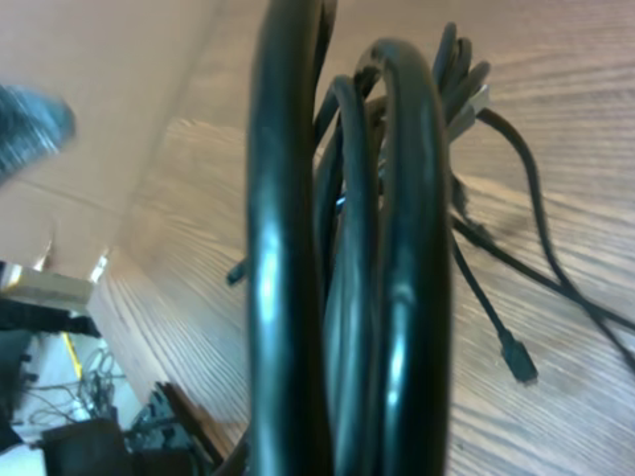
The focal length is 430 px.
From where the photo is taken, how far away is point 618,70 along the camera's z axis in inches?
12.17

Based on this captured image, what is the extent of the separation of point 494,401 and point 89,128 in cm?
82.3

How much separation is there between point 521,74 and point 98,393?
2865 mm

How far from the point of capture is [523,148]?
343 mm

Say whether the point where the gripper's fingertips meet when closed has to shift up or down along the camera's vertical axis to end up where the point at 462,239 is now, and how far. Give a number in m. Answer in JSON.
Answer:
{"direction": "up", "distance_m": 0.033}

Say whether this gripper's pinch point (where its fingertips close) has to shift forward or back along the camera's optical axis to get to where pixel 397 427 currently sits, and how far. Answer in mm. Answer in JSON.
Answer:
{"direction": "back", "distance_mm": 41}

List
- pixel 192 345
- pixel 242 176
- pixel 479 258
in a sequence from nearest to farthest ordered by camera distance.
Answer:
pixel 479 258 → pixel 192 345 → pixel 242 176

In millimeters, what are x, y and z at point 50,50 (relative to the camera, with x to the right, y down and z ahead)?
(-458, -322, 747)

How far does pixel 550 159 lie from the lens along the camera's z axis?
325 millimetres

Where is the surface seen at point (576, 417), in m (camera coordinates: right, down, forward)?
(0.164, 0.113, 0.264)

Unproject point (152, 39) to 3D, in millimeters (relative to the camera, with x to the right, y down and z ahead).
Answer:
(-319, -386, 837)

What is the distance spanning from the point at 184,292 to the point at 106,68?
47.3 cm

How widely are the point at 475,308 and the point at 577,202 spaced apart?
0.350 ft

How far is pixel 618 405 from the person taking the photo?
25.1 cm

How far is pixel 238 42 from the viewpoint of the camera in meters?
0.78

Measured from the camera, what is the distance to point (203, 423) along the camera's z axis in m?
0.52

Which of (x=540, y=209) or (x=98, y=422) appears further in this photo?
(x=98, y=422)

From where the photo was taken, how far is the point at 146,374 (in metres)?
0.64

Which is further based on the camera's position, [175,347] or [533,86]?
[175,347]

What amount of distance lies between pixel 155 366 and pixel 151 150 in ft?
1.53

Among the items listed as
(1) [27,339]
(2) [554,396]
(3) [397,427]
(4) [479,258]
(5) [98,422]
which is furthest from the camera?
(1) [27,339]

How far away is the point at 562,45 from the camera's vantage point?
1.133ft

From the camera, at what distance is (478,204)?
0.36 meters

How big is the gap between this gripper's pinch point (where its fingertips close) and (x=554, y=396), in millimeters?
247

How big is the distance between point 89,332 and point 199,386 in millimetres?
2751

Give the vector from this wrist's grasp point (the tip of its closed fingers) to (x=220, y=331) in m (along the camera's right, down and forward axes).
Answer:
(-0.126, 0.084, 0.454)
